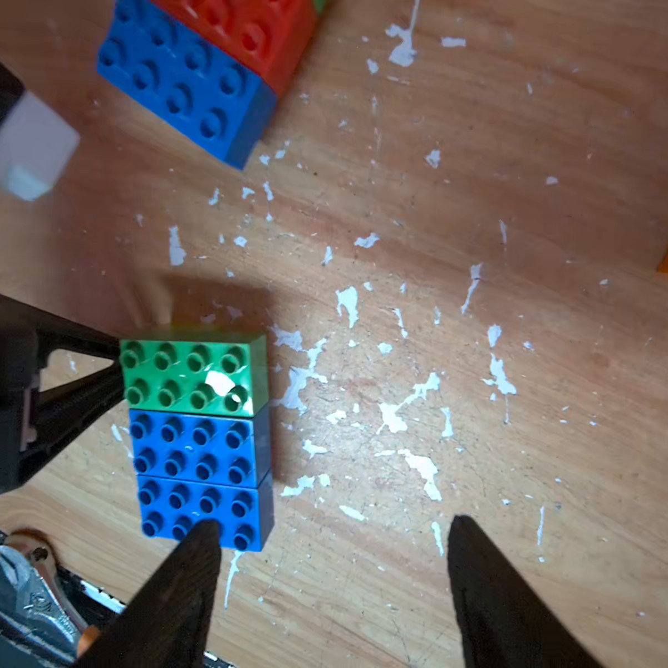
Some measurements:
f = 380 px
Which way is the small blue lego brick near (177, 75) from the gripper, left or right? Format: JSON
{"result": "left"}
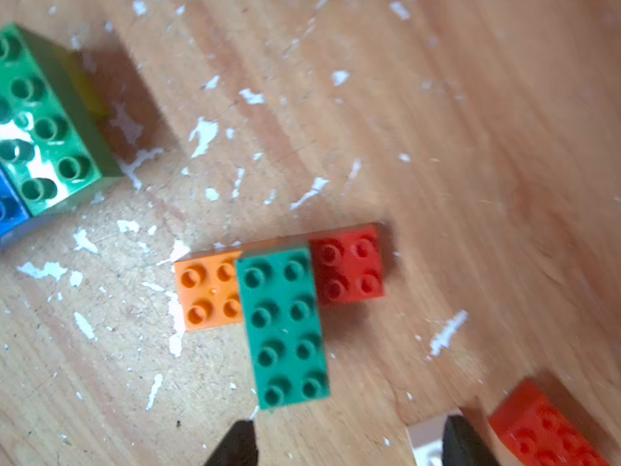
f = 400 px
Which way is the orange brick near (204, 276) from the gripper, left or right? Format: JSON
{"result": "left"}
